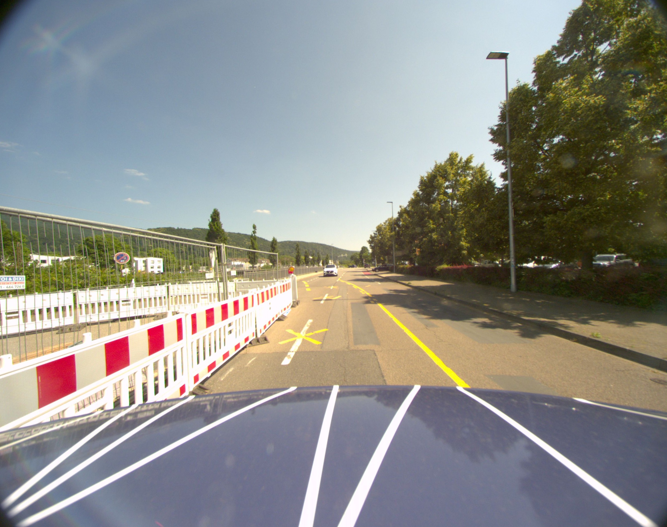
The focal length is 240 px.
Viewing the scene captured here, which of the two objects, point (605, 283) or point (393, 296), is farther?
point (393, 296)

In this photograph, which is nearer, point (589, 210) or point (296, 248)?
point (589, 210)

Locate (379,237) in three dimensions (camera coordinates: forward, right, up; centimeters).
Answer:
(5006, 973, 534)

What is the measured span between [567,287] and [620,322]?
2560mm

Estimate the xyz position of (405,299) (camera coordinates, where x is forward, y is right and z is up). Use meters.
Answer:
(11.05, 3.35, -1.66)

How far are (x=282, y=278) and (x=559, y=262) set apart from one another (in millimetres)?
24091

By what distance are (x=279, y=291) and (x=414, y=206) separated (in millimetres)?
19698

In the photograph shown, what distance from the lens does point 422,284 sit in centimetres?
1625

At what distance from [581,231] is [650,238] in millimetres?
1971

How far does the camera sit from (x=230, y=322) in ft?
13.4

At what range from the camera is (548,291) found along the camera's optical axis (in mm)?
8694

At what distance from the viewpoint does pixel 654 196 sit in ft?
20.4

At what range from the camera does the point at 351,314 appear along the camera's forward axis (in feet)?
26.0

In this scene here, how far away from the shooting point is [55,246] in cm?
206

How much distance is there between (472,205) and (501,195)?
2.79 m

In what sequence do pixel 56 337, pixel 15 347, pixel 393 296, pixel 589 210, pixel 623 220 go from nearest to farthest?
pixel 15 347
pixel 56 337
pixel 623 220
pixel 589 210
pixel 393 296

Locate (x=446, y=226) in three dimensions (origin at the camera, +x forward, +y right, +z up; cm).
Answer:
(2020, 957, 314)

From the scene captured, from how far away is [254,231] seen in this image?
25630 millimetres

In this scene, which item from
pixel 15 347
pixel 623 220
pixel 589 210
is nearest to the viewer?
pixel 15 347

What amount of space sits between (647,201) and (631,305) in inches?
118

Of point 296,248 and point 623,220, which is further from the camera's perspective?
point 296,248

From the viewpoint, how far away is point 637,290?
6.07 metres

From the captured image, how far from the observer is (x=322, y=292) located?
49.0ft
